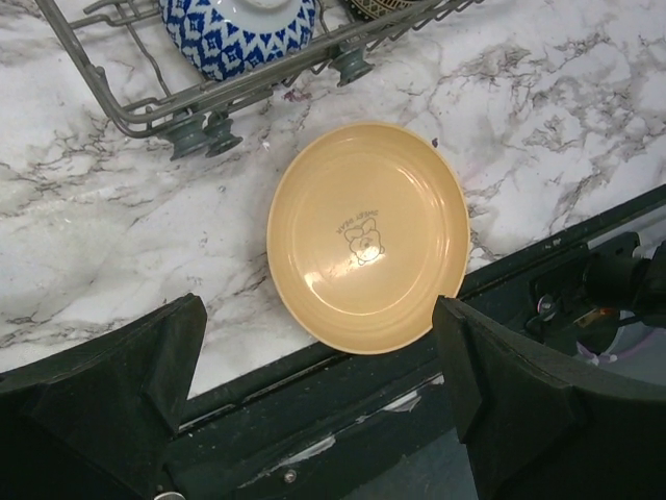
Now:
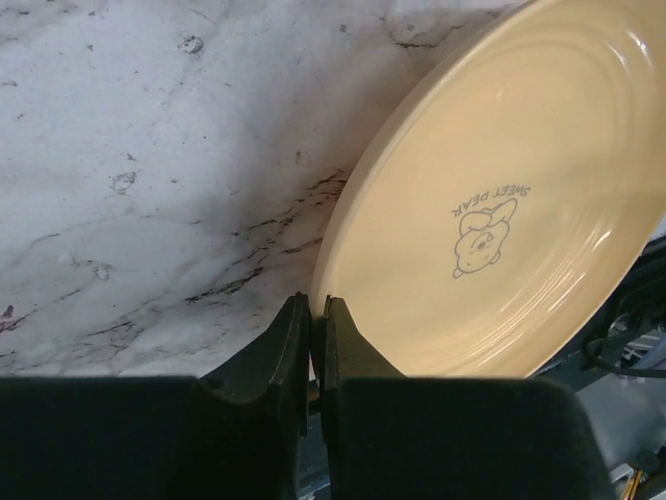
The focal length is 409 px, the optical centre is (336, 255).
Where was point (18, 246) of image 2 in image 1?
[168, 271]
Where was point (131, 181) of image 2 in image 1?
[206, 242]
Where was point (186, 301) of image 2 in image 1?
[233, 295]
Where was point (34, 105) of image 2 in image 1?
[173, 219]
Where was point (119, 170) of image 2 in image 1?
[201, 237]
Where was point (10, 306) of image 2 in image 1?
[165, 298]
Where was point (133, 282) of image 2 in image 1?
[210, 286]
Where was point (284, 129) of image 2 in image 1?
[262, 212]
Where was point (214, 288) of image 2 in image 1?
[245, 287]
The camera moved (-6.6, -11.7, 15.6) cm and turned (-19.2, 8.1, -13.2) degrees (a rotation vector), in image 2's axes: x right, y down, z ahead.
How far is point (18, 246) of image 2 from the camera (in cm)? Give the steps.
Same point in image 1: (168, 271)
Lens distortion: small
With the camera's turn undone = (168, 271) rotated by (19.2, -8.1, 13.2) degrees = (100, 74)
Parallax in y = 74 - 246 = -172 px
Pixels from centre = 74 - 255 = -181 px
Depth = (focal length × move down - pixels from centre × move ahead) / parallax = (409 × (-11.7) - (-181) × 15.6) / (-172) = (-4785.3 - (-2823.6)) / (-172) = -1961.7 / (-172) = 11.4 cm
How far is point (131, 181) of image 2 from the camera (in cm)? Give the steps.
Same point in image 1: (206, 242)
Lens distortion: small
With the camera's turn undone = (206, 242) rotated by (19.2, -8.1, 13.2) degrees = (149, 51)
Parallax in y = 51 - 181 = -130 px
Pixels from centre = 51 - 255 = -204 px
Depth = (focal length × move down - pixels from centre × move ahead) / parallax = (409 × (-11.7) - (-204) × 15.6) / (-130) = (-4785.3 - (-3182.4)) / (-130) = -1602.9 / (-130) = 12.3 cm
